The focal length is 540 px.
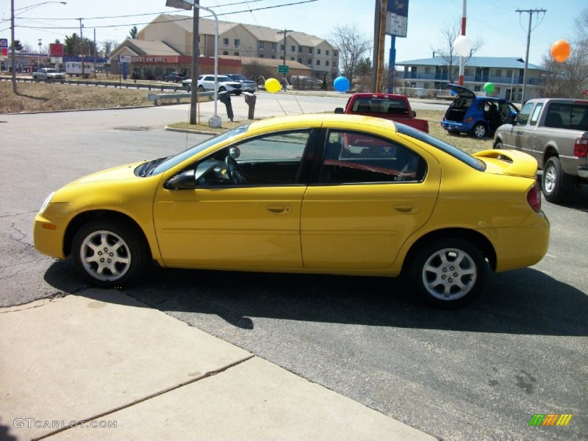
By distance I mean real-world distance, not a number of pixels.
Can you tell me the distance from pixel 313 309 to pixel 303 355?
0.80 m

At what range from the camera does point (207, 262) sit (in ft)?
15.3

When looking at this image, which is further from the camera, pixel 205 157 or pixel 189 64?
pixel 189 64

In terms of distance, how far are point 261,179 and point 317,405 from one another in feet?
6.79

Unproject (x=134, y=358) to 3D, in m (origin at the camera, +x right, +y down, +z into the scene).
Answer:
(-1.07, 0.93, 3.62)

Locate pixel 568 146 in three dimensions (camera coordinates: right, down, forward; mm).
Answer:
(4575, -1231, 9000)

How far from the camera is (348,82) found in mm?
21234

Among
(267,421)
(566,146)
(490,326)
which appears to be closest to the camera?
(267,421)

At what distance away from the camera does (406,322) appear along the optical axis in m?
4.30

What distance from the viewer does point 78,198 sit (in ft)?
15.6

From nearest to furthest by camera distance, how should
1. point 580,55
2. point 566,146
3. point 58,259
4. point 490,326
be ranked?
point 490,326
point 58,259
point 566,146
point 580,55

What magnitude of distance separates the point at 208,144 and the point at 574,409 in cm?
343

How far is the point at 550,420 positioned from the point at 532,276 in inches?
103

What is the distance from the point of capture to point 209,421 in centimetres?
298

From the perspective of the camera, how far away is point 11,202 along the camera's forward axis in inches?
314

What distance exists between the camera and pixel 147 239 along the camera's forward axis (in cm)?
466

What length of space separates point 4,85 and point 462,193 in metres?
62.0

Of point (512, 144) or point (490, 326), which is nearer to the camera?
point (490, 326)

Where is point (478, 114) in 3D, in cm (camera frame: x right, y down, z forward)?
(645, -370, 1884)

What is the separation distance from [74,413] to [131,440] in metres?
0.43

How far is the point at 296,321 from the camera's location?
4.27m

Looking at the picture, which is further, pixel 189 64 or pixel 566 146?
pixel 189 64

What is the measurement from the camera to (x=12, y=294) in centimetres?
462
